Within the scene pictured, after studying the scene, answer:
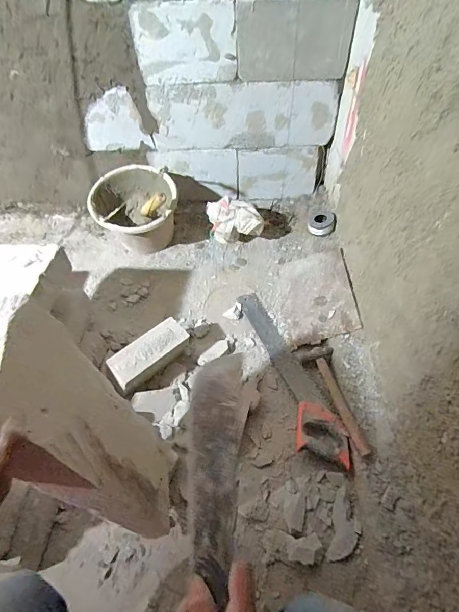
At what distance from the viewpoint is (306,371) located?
0.982 m

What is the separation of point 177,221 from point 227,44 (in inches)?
21.48

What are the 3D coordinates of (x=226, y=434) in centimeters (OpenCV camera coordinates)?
(-0.3, 12.4, 37.0)

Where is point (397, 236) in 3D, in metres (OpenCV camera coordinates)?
(0.342, -0.142, 0.783)

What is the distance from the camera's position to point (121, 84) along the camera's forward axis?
3.721 feet

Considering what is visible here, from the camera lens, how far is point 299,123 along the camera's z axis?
48.15 inches

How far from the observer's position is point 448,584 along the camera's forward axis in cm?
59.7

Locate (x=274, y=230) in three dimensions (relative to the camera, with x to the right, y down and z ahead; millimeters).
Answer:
(159, -269, 1362)

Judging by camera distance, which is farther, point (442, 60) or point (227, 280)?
point (227, 280)

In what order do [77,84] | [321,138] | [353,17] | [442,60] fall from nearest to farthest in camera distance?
[442,60]
[353,17]
[77,84]
[321,138]

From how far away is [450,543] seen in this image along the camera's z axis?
59.5cm

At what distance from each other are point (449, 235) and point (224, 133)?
2.893 ft

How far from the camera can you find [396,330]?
79.8 cm

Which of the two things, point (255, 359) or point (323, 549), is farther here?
point (255, 359)

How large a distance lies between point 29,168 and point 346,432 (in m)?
1.317

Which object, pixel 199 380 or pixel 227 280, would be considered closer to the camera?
pixel 199 380

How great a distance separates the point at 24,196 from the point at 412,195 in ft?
4.340

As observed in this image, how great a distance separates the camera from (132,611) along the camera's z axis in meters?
0.707

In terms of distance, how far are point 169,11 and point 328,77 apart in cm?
47.4

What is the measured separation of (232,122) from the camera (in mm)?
1229

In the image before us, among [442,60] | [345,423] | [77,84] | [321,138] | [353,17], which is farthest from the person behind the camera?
[321,138]

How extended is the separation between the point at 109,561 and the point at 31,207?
120.8cm

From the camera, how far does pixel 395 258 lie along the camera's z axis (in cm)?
79.2
